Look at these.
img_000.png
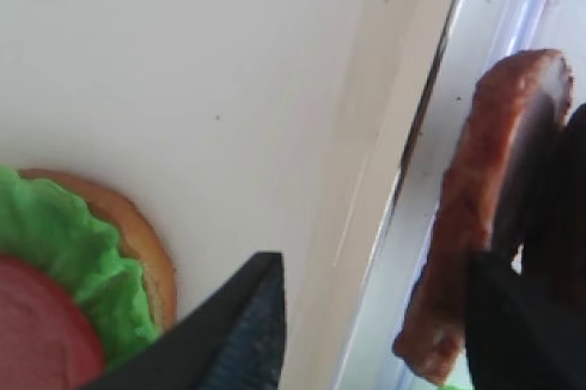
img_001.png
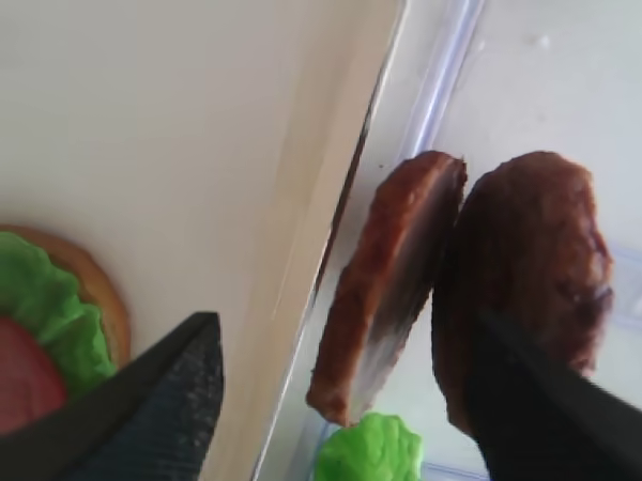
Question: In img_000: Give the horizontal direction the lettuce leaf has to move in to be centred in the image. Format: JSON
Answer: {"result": "right"}

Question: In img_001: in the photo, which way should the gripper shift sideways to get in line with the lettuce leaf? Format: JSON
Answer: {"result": "left"}

